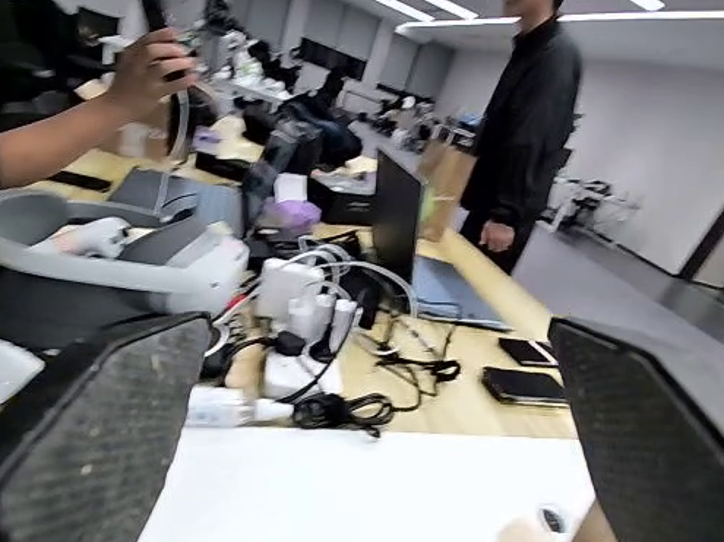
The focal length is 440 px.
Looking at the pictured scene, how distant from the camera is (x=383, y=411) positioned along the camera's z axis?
1.721 ft

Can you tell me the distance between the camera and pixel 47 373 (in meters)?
0.061

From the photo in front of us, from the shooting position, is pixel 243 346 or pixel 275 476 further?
pixel 243 346

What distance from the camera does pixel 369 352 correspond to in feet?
2.164

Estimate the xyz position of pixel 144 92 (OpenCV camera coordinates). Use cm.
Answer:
(-33.2, -27.0, 72.6)

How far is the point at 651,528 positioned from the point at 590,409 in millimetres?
21

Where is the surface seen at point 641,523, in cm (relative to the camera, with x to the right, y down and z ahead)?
(4.1, 3.7, 6.1)

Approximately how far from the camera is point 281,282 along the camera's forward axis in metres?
0.576

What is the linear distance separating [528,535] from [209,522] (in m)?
0.286

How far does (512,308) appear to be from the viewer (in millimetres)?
1031

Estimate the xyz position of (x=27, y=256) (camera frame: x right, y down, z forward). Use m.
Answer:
(-0.325, -0.012, 0.450)

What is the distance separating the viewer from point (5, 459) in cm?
4.7

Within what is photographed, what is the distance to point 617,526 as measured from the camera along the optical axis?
0.066 m

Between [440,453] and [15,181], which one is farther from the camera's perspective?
[15,181]

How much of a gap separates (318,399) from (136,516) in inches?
16.63

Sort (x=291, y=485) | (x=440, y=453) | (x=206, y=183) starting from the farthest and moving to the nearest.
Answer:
(x=206, y=183) > (x=440, y=453) > (x=291, y=485)

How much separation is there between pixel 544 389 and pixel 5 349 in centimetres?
67.8

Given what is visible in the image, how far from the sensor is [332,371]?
542mm

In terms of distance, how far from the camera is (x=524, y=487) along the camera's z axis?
477 millimetres

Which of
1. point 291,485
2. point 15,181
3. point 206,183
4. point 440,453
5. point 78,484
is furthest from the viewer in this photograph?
point 206,183

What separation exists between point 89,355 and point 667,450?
8.2 cm

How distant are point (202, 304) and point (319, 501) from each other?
0.248m
